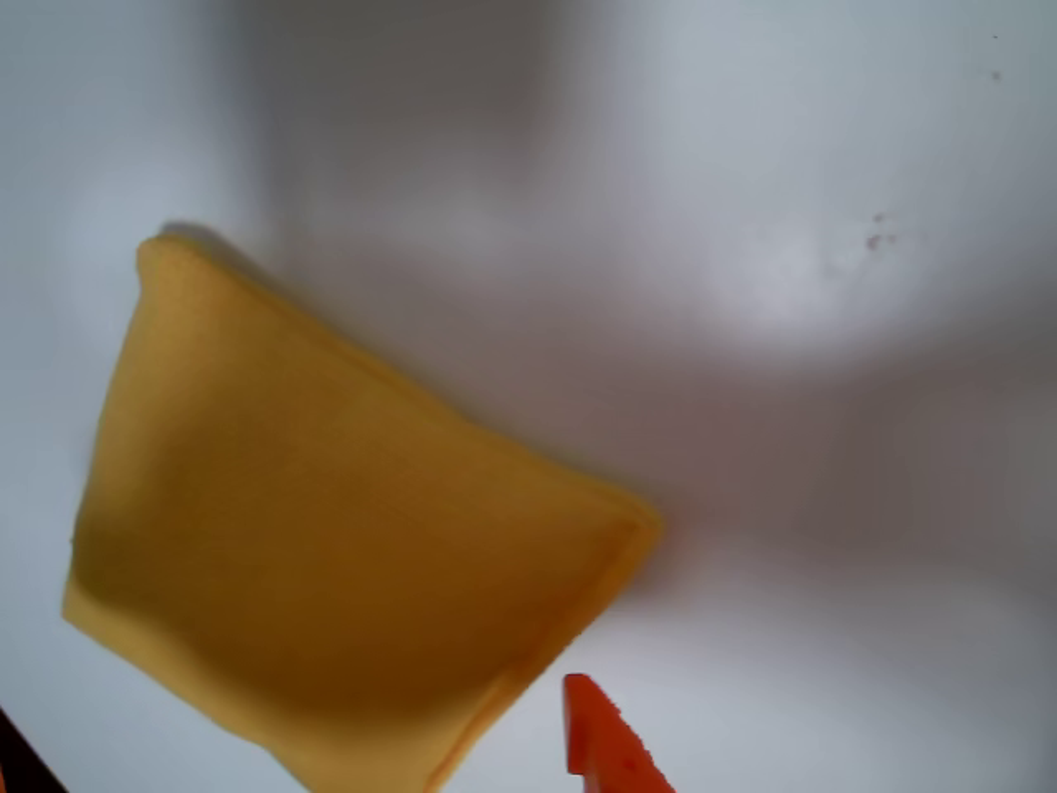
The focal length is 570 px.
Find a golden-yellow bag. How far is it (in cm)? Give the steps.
Position in the image: (347, 569)
Opposite edges: (100, 428), (532, 677)
Apparent size = √((532 - 100)² + (677 - 428)²) = 499 px
Actual size ≈ 11.0 cm
Depth = focal length · actual size / apparent size = 570 · 11.0 / 499 = 12.6 cm
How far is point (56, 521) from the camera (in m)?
0.140
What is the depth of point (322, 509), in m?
0.123
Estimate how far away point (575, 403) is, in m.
0.112
